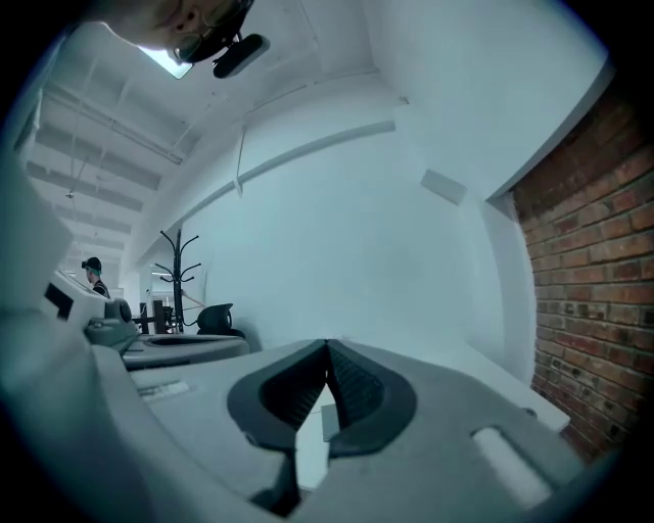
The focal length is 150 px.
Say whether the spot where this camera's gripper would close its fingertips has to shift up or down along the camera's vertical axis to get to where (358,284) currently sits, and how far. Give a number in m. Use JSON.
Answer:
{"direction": "down", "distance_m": 0.077}

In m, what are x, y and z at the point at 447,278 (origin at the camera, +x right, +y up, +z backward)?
(0.617, -0.094, -0.680)

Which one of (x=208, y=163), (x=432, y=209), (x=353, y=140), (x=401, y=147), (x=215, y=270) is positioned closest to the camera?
(x=432, y=209)

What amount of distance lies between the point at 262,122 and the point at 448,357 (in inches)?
96.91

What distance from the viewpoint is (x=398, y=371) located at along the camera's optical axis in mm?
61

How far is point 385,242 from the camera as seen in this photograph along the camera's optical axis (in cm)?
80.4

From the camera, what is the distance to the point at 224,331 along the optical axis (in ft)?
2.55

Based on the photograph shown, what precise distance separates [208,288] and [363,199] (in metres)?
1.44

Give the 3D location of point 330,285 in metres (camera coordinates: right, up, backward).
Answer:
(0.017, -0.142, -0.856)

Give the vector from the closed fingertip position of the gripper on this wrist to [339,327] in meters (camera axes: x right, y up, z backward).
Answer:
(0.074, -0.314, -0.695)

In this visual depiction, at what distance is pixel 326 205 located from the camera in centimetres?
94.2

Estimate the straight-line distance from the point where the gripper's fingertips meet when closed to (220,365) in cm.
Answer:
6.7

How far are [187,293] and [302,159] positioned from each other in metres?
1.72

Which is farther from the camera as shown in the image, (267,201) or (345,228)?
(267,201)

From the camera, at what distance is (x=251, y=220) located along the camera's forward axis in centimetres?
111.2

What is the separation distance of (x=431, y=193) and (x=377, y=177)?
1.124 feet

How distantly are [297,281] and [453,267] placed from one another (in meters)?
0.87

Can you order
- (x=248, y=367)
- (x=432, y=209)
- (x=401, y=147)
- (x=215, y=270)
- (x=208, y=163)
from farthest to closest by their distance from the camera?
(x=208, y=163), (x=215, y=270), (x=401, y=147), (x=432, y=209), (x=248, y=367)

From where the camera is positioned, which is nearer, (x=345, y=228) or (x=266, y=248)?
(x=345, y=228)

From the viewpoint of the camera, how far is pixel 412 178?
31.89 inches

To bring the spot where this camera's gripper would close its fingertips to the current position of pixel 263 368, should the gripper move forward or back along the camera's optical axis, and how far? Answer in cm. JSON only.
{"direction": "back", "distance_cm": 4.3}

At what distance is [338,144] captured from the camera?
3.291 ft

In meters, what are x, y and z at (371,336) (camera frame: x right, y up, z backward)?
(0.230, -0.401, -0.745)

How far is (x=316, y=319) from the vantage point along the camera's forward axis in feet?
2.78

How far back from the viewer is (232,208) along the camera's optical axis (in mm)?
1213

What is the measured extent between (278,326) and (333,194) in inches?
35.77

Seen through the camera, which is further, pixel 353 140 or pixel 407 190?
pixel 353 140
